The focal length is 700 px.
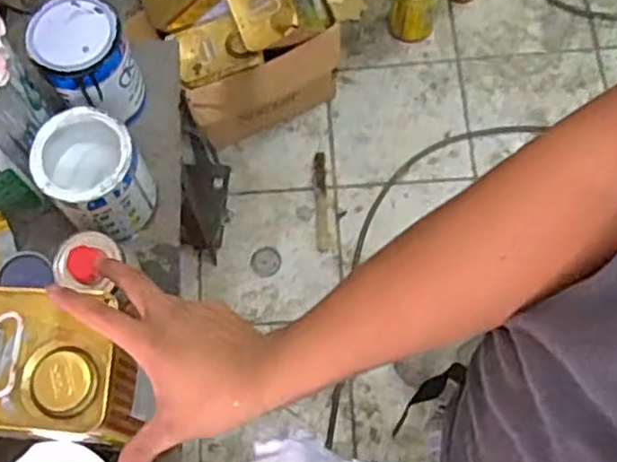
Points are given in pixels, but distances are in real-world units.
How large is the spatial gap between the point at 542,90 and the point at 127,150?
1.278 meters

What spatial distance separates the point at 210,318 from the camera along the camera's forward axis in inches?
19.12

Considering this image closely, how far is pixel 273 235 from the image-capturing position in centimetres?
156.5

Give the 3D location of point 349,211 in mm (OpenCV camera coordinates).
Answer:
(88, -43, 1587)

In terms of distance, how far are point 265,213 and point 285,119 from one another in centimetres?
24.7

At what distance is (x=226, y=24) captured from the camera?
1.366 meters

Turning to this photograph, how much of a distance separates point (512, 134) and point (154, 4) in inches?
33.35

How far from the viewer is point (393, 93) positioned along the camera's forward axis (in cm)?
171.0

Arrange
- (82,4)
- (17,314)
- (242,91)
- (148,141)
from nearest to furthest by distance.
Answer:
(17,314)
(82,4)
(148,141)
(242,91)

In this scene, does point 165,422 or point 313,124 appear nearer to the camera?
point 165,422

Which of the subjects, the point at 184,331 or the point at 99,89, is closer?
the point at 184,331

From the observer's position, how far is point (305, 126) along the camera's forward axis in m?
1.688

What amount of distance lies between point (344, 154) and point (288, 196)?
6.25 inches

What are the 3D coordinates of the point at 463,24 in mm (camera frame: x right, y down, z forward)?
(370, -500, 1783)

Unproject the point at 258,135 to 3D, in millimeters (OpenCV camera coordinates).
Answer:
(-122, -227, 1666)

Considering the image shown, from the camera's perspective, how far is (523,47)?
1.763m

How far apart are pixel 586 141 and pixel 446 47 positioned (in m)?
1.467

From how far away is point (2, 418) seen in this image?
47.1 centimetres

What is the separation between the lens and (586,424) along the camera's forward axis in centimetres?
32.6

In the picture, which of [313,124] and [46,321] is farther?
[313,124]

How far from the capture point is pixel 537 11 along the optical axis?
180.5cm

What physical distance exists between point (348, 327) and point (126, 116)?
49.0 cm

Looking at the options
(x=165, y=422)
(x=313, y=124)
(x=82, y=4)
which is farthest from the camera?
(x=313, y=124)
